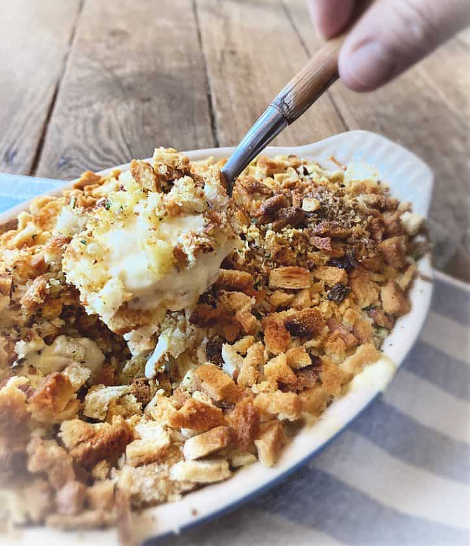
Range to the wooden spoon handle at (x=309, y=81), in cm?
Answer: 29.4 cm
Would you mind estimating how wide the breadcrumb piece at (x=95, y=439) is, in cm?
Answer: 1.4 cm
What's the grasp width for the wooden spoon handle at (x=309, y=81), in cm?
Answer: 1.3 cm
the golden brown crumb at (x=270, y=443) how wide
Give it in cm.
Answer: 1.0 cm
From end to end, how long is the breadcrumb piece at (x=95, y=439), in cm?
Answer: 2.5 cm
